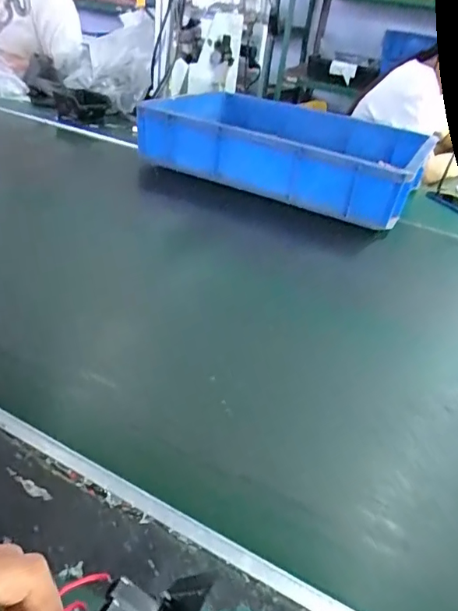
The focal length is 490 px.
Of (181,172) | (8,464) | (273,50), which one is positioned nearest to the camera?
(8,464)

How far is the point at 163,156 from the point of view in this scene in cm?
108.9

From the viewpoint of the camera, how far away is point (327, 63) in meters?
2.56

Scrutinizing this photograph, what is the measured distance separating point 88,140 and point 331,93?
167.7 centimetres

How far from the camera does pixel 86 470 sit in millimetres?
415

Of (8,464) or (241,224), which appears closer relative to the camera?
(8,464)

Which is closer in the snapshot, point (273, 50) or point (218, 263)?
point (218, 263)

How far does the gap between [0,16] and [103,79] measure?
1.688ft

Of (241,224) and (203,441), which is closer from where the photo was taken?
(241,224)

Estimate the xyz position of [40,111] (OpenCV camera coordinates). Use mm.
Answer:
(-558, -577, 1442)

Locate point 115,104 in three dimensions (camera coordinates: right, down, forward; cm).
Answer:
(-31.5, -55.8, 135.1)

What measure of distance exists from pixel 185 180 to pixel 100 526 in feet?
2.82

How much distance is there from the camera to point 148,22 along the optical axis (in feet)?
4.30

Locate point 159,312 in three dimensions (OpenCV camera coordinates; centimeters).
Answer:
(-19.8, 1.9, 138.2)

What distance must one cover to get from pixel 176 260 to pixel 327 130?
50.4 centimetres

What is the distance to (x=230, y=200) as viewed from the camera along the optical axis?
3.516 feet

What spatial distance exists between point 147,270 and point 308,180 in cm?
59.0

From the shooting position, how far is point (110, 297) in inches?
58.93

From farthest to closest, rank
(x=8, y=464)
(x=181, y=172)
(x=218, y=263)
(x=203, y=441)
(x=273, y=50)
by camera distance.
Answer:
(x=273, y=50)
(x=203, y=441)
(x=218, y=263)
(x=181, y=172)
(x=8, y=464)

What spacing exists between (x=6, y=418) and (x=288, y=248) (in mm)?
779

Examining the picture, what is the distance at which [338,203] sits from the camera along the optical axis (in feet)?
3.02

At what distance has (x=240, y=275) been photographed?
120.8cm

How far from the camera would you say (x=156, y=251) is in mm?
1296
